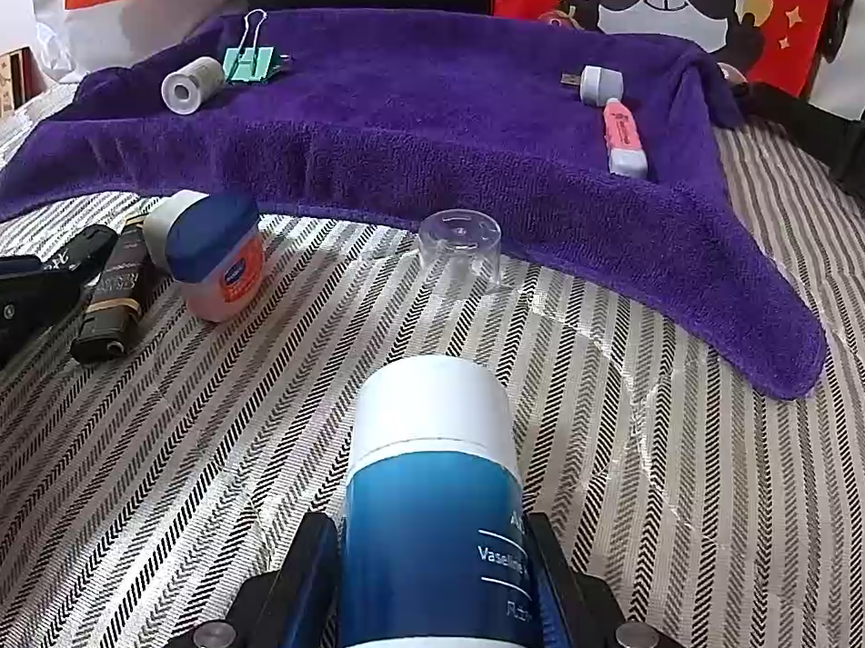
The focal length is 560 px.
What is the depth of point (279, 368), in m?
0.16
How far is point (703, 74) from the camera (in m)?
0.26
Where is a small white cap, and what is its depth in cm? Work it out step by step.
Location: (426, 401)
Edge pixels: (353, 417), (510, 418)
Size in the image = √((510 - 353)² + (418 - 417)²) = 157 px
True size ≈ 3.1 cm
Distance from the camera = focal length × true size / size in the image = 560 × 3.1 / 157 = 11.1 cm
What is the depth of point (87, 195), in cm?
24.3
